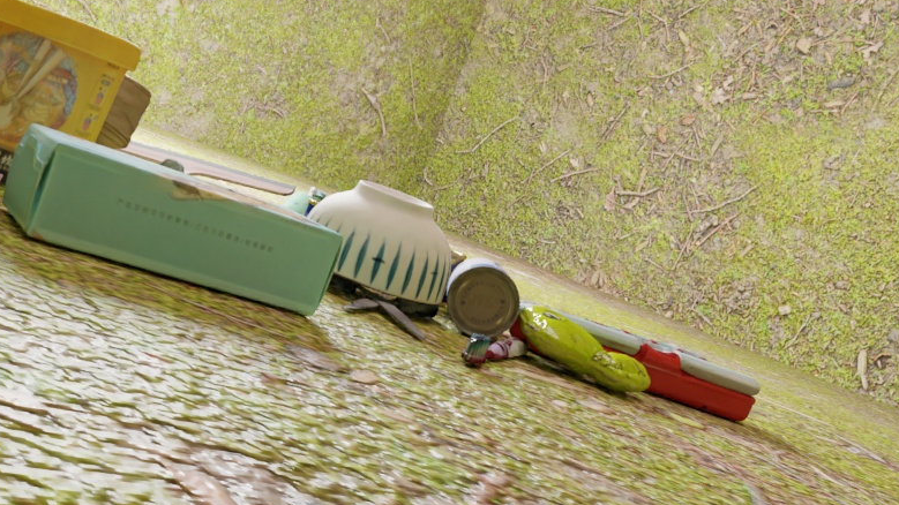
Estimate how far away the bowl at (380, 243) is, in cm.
77.8
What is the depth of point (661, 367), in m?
0.84
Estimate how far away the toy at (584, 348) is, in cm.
76.7
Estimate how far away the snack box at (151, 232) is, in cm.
57.9
